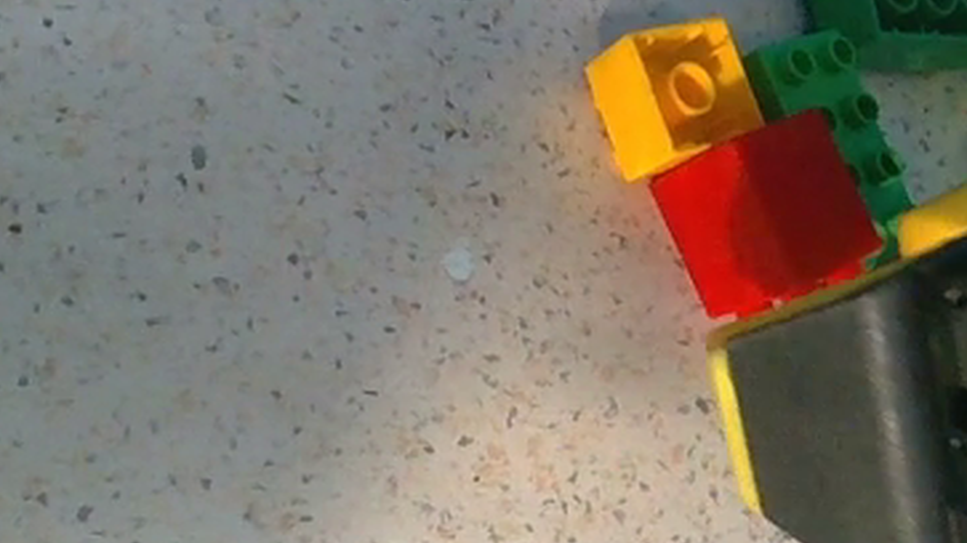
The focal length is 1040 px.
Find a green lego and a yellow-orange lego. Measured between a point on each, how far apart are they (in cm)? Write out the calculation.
Green lego: pixel (925, 3), depth ≈ 29.0 cm
Yellow-orange lego: pixel (669, 83), depth ≈ 24.8 cm
Offset in the image plane ≈ 9.1 cm
Depth offset = 29.0 - 24.8 = 4.2 cm
Distance = sqrt(offset in the image plane^2 + depth offset^2) = sqrt(9.1^2 + 4.2^2) = 10.0 cm
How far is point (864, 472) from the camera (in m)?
0.169
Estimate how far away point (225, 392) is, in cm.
21.2
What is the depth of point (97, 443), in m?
0.201
